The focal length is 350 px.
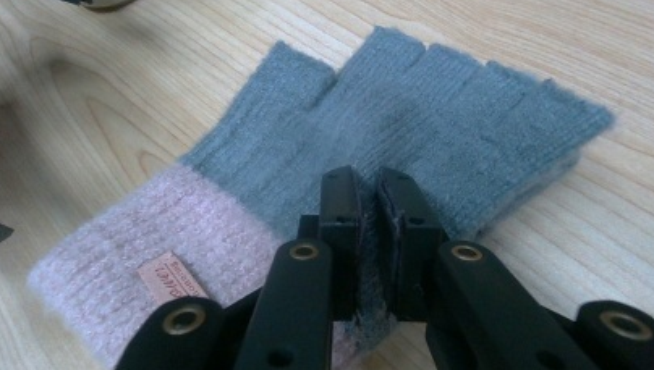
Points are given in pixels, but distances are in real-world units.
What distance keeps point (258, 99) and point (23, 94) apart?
146mm

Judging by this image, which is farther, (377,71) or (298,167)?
(377,71)

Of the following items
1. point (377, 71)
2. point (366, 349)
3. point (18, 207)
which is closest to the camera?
point (366, 349)

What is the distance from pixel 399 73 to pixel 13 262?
0.566 feet

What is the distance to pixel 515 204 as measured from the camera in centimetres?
12.4

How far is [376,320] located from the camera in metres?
0.091

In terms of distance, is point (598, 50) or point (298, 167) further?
point (598, 50)

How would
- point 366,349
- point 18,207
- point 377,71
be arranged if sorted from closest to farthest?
1. point 366,349
2. point 377,71
3. point 18,207

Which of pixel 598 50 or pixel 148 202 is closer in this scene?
pixel 148 202

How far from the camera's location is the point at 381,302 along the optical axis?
0.090 metres

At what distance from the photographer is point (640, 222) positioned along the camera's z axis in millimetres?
117

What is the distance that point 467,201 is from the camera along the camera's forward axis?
0.094 metres

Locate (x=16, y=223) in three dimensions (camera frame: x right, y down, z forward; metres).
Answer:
(-0.134, 0.017, 0.153)

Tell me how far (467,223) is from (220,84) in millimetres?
128

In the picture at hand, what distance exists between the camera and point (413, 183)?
0.295 ft

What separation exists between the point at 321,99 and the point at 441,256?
0.248ft

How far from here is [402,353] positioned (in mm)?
103

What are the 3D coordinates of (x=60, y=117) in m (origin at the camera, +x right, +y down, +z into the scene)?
(-0.132, -0.034, 0.173)

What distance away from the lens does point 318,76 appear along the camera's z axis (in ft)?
0.422

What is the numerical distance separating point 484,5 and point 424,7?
2.7 centimetres

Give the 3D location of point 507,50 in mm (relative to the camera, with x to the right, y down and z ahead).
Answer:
(78, -58, 151)

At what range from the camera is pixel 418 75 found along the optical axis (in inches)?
4.85

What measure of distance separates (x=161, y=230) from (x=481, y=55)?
5.64 inches
